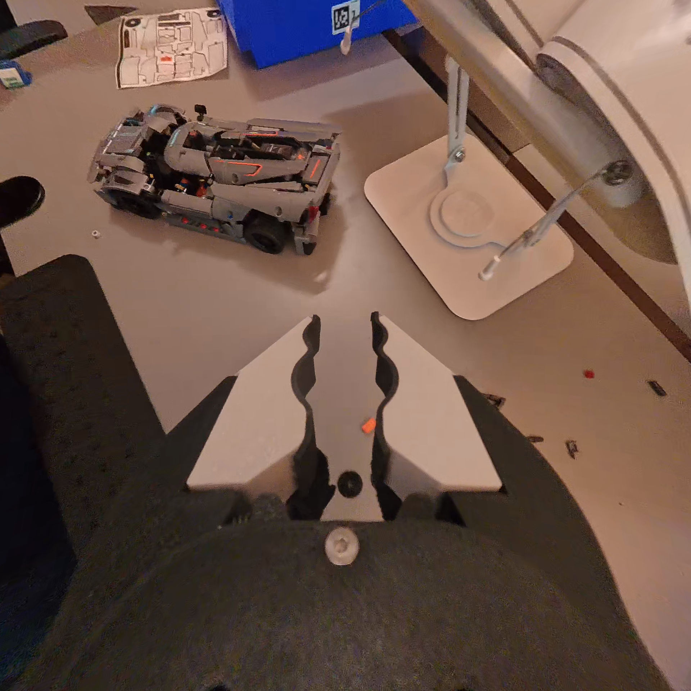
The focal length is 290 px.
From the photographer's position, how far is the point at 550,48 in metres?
0.145

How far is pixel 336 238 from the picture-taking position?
34.7 cm

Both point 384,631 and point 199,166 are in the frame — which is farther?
point 199,166

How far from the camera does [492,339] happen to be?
31.3cm

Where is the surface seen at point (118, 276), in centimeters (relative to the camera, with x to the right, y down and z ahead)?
(-26.5, -8.1, 33.8)

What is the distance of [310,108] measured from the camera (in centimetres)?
39.8

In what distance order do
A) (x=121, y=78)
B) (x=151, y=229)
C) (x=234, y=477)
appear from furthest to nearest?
(x=121, y=78) → (x=151, y=229) → (x=234, y=477)

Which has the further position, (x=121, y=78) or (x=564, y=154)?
(x=121, y=78)

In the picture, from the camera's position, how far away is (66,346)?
0.298m

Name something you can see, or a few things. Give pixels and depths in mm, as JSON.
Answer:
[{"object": "table", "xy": [224, 299], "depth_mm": 330}, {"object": "grey lego car", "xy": [217, 183], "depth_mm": 293}]

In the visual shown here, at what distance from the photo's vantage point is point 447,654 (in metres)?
0.039

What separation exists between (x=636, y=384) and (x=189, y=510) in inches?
16.09

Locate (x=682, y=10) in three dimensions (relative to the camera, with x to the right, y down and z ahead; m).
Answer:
(0.134, -0.133, 0.116)

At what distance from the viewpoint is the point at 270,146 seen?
0.918ft

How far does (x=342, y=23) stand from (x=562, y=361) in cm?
52.7

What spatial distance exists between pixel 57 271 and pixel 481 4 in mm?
443

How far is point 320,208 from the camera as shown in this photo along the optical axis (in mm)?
328

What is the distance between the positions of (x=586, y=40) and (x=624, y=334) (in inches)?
11.42
